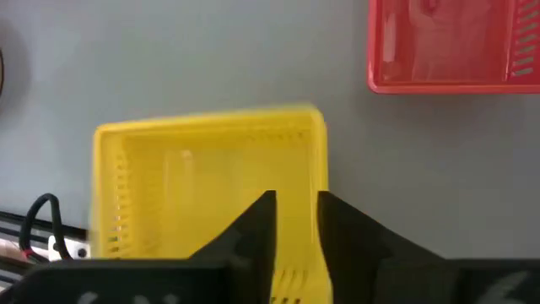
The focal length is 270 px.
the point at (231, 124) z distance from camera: 7 inches
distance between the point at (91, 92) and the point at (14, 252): 8 inches
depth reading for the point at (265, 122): 7 inches
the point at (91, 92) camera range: 11 inches
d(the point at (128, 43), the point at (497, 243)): 15 inches
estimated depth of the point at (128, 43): 11 inches
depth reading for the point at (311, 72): 9 inches
